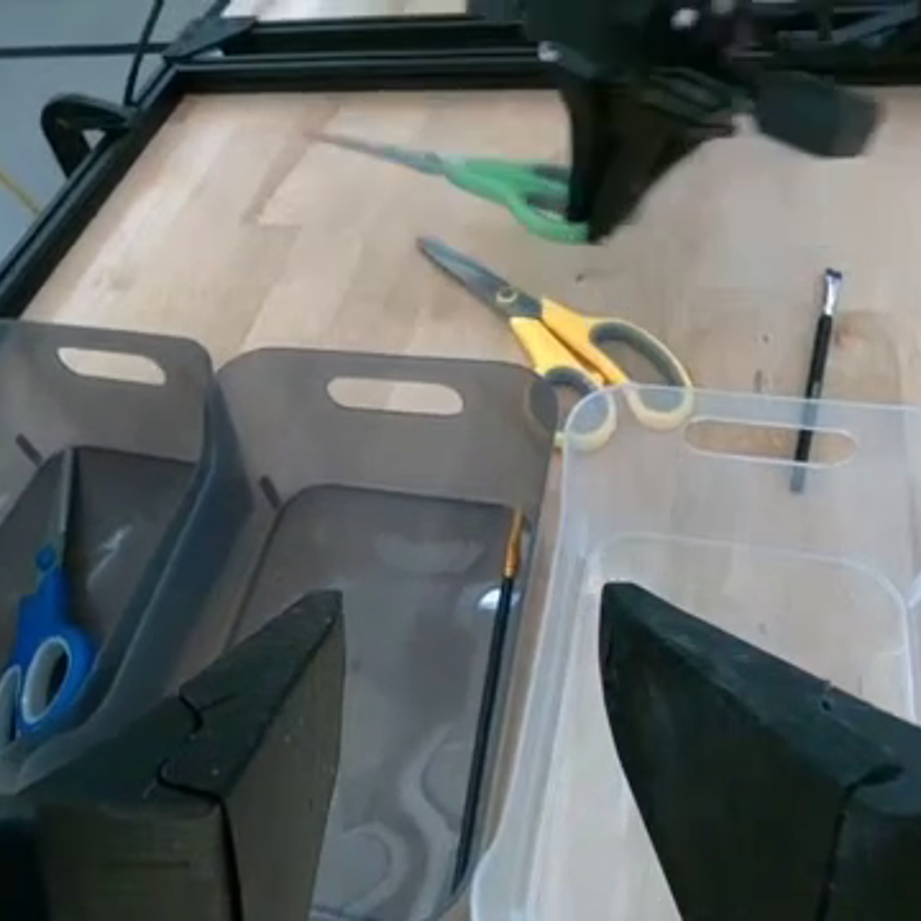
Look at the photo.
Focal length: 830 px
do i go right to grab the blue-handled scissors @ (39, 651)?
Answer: No.
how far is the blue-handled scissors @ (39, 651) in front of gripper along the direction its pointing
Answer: 18.0 centimetres.
